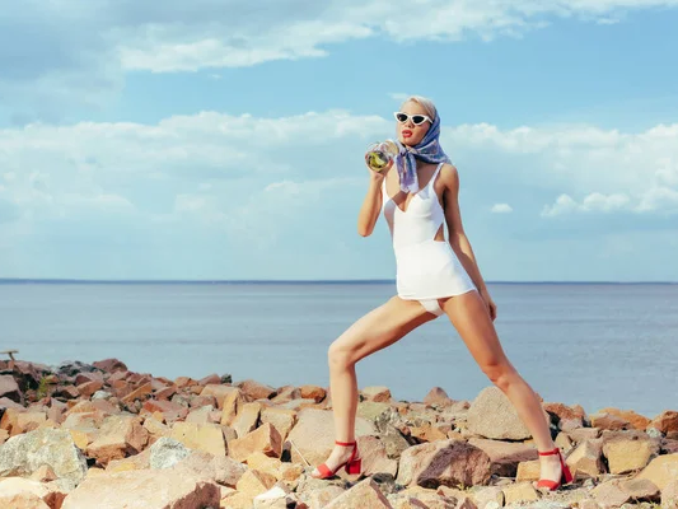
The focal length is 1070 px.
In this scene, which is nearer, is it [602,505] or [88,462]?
[602,505]

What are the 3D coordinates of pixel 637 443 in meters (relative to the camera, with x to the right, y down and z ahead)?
(2.06, 1.30, 7.37)

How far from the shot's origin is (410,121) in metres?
6.05

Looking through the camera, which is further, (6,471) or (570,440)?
(570,440)

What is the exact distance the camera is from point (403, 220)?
19.9ft

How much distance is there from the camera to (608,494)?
6.21m

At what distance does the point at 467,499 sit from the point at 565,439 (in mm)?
2710

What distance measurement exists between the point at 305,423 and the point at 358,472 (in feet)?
4.61

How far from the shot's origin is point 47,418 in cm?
966

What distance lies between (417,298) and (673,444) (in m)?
3.33

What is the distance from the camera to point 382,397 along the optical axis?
12349mm

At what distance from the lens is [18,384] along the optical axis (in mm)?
12342

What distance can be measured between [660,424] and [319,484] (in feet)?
15.3

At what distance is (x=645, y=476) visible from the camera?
21.9 ft

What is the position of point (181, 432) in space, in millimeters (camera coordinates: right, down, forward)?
(-1136, 1278, 7670)

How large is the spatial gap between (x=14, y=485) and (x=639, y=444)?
412cm

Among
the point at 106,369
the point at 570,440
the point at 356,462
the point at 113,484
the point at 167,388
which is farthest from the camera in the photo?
the point at 106,369

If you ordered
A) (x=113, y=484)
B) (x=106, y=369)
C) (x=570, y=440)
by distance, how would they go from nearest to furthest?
(x=113, y=484)
(x=570, y=440)
(x=106, y=369)

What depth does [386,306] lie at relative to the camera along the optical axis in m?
6.19

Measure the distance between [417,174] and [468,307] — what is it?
31.9 inches

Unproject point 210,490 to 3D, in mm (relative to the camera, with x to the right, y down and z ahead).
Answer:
(-646, 1187, 5358)

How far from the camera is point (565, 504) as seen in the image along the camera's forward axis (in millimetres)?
5628

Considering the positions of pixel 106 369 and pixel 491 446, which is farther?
pixel 106 369
